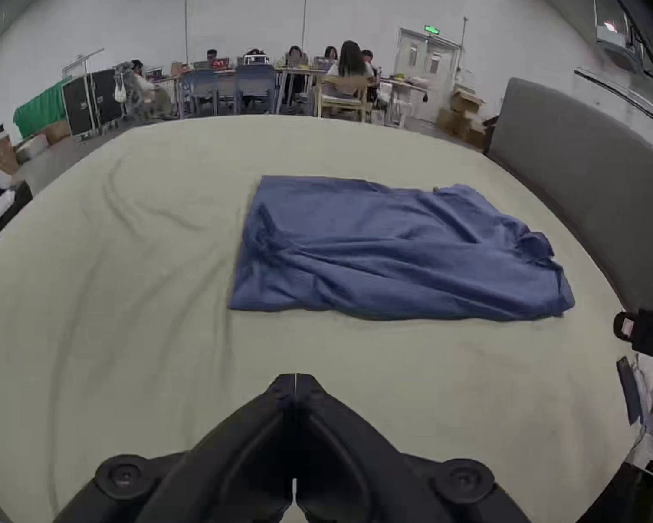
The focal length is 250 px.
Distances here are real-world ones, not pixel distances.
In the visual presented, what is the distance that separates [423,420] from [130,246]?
46.5 cm

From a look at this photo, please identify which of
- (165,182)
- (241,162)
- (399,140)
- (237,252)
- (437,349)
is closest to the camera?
(437,349)

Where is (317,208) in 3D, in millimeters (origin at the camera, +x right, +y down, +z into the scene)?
(-15, -95, 438)

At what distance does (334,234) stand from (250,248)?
13.0 cm

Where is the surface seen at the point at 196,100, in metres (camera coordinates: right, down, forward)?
(-2.029, -2.674, 3.113)

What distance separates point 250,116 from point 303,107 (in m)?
3.04

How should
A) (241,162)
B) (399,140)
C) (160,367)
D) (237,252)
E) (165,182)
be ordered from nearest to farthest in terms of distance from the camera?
(160,367), (237,252), (165,182), (241,162), (399,140)

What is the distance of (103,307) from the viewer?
228 mm

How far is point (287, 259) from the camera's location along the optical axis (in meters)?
0.33

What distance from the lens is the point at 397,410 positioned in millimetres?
209

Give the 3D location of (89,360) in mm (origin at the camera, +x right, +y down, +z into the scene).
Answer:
(-267, 113, 176)

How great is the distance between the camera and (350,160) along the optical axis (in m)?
0.65

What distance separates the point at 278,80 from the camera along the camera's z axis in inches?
105.89

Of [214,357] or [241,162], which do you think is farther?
[241,162]

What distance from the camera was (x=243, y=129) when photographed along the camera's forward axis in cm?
82.2

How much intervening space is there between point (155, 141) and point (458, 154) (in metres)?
1.27

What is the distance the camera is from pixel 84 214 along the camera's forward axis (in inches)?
14.16

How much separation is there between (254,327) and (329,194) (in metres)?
0.32

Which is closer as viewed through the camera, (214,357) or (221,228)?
(214,357)

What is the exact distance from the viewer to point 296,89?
3.40 m

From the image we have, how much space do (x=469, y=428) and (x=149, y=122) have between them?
14.656 ft

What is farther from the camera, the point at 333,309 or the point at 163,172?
the point at 163,172

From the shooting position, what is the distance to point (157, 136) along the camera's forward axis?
2.491ft
